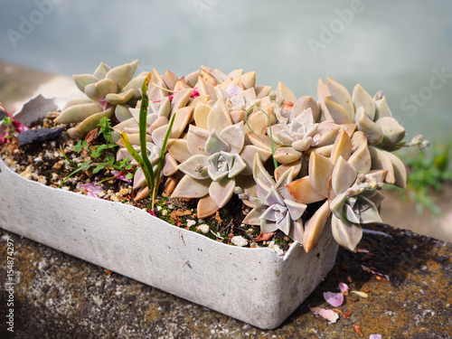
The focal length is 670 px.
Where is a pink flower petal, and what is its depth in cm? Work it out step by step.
Pixel: (325, 314)
Endpoints: (311, 308), (338, 318)
Apparent size = √((338 − 311)² + (318 − 308)²) = 29 px
Physical size ≈ 2.7 cm
Depth = focal length × physical size / apparent size = 670 × 2.7 / 29 = 62.4 cm
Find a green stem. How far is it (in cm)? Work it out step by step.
Pixel: (144, 130)
Endpoints: (147, 74), (149, 191)
Apparent size = √((149 − 147)² + (191 − 74)²) = 117 px
Physical size ≈ 10.4 cm
Depth = focal length × physical size / apparent size = 670 × 10.4 / 117 = 59.6 cm
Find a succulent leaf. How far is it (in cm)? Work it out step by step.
Pixel: (315, 227)
Endpoints: (306, 250), (326, 202)
Apparent size = √((326 − 306)² + (250 − 202)²) = 52 px
Physical size ≈ 4.3 cm
Depth = focal length × physical size / apparent size = 670 × 4.3 / 52 = 55.4 cm
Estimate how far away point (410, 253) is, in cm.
68.8
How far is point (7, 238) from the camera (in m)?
0.743
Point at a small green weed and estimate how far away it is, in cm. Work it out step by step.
Pixel: (99, 155)
Endpoints: (65, 158), (129, 159)
Apparent size = √((129 − 65)² + (159 − 158)²) = 64 px
Physical size ≈ 6.3 cm
Depth = focal length × physical size / apparent size = 670 × 6.3 / 64 = 66.0 cm
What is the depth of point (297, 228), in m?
0.563
